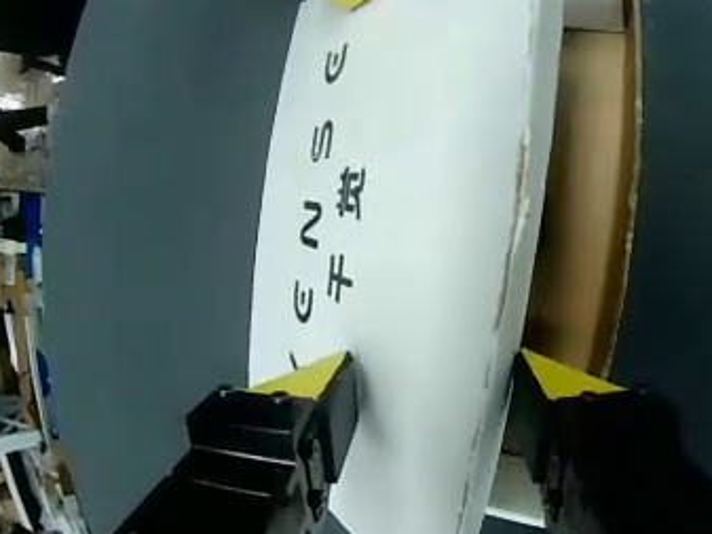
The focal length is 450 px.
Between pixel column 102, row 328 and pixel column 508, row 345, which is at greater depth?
pixel column 102, row 328
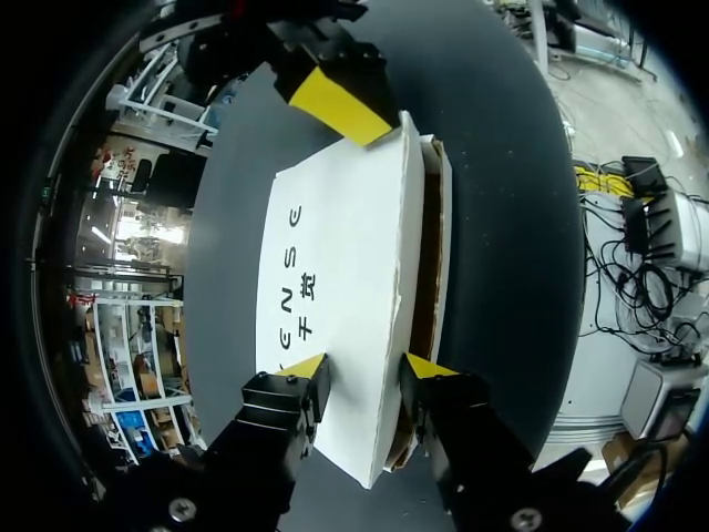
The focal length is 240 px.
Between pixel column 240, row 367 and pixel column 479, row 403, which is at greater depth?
pixel column 240, row 367
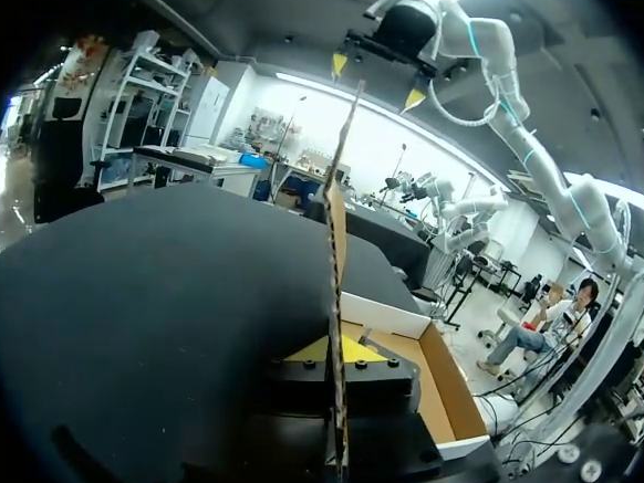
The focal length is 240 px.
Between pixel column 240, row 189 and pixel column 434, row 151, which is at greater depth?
pixel column 434, row 151
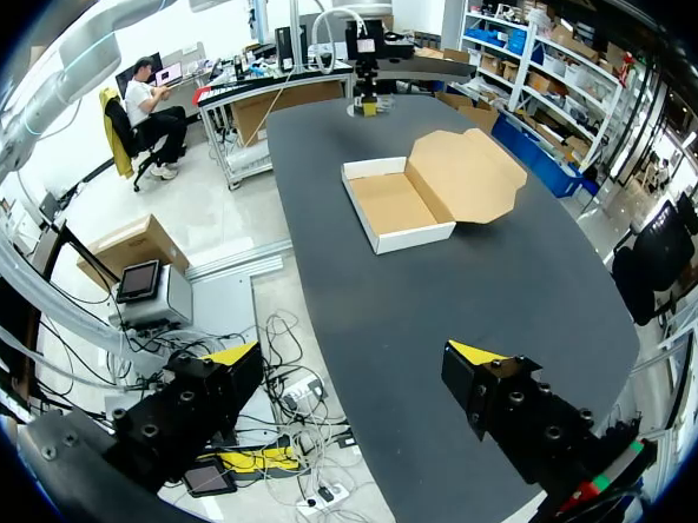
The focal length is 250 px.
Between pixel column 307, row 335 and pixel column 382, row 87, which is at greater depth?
pixel column 382, row 87
